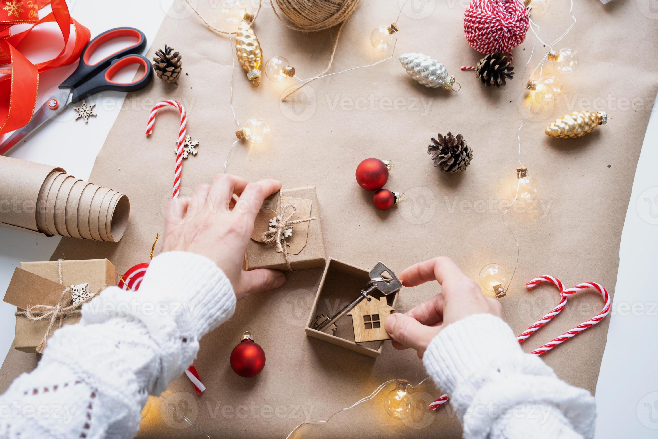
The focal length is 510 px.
What's the distance between the rolled kraft paper seen at <43, 201> and the candy cane seen at <551, 316>?
It's about 461 mm.

Depth to the spot at pixel <582, 13>, please.
That's 522 mm.

How far from the camera would you say the gift box with twine bow seen at <287, 232> is?
I'd estimate 443 mm.

How far from the camera would you say the rolled kraft paper seen at <43, 201> is?
Roughly 437 mm.

Can you tell if the gold glass pinecone ornament seen at <248, 50> is more than 270 mm away from the camera? Reply YES or NO.
YES

